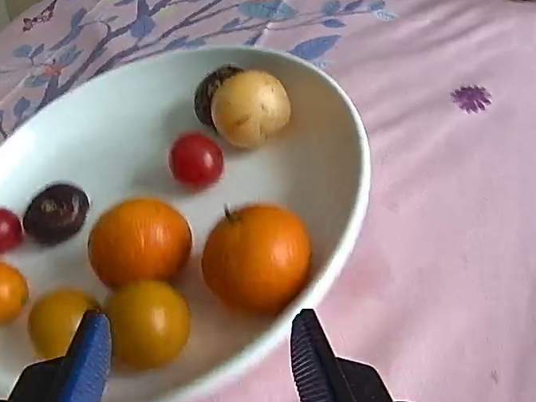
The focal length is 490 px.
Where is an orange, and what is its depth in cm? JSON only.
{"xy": [142, 239], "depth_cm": 20.4}
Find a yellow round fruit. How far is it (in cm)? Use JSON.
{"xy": [147, 315], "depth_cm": 18.5}
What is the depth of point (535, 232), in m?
0.188
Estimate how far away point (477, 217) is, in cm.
20.7
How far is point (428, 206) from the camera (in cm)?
22.2
